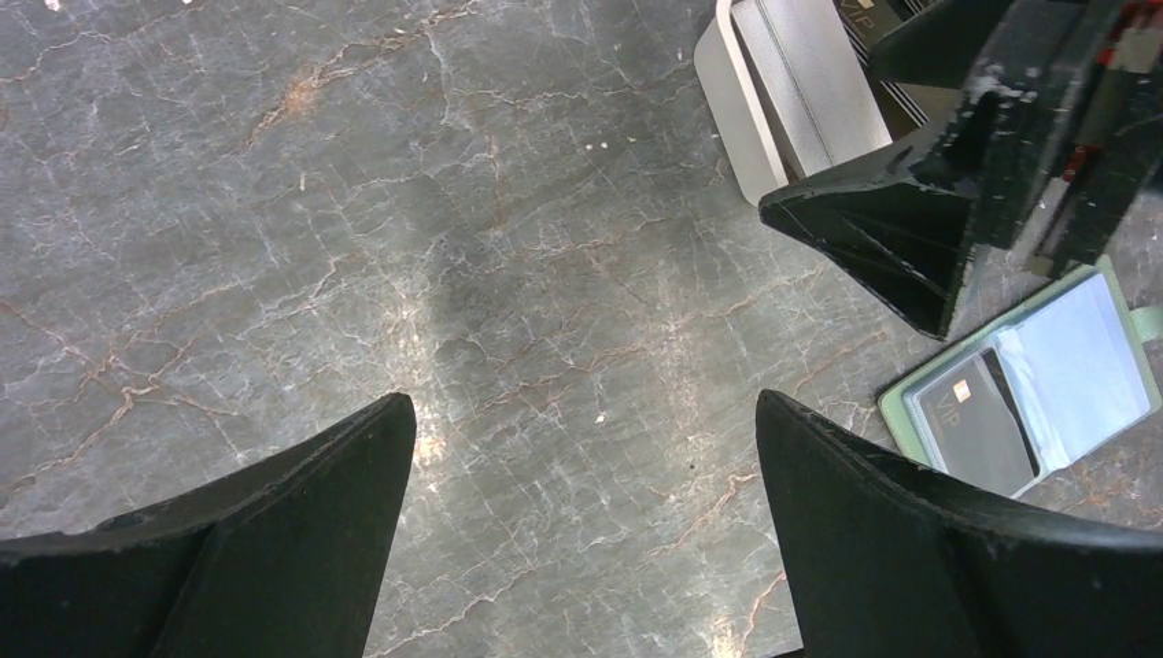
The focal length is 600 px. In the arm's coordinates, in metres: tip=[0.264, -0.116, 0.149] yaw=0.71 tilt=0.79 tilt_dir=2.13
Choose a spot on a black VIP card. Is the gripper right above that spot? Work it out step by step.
Black VIP card: pixel (967, 400)
Spot straight below the gripper: (543, 340)
Error right in the picture ≈ 0.228 m
Error up in the picture ≈ -0.039 m
Picture right, in the arm's axes = (cos(yaw), sin(yaw)) = (cos(0.71), sin(0.71)) = (0.758, 0.652)
Picture up, in the arm's axes = (-sin(yaw), cos(yaw)) = (-0.652, 0.758)
Move = error right * picture right + error up * picture up = 0.228 * (0.758, 0.652) + (-0.039) * (-0.652, 0.758) = (0.198, 0.119) m
Goal = tip + move = (0.264, -0.116) + (0.198, 0.119) = (0.462, 0.003) m
Distance to move = sqrt(0.198^2 + 0.119^2) = 0.231 m
Lined up (within 0.02 m)? 0.231 >= 0.02, so no
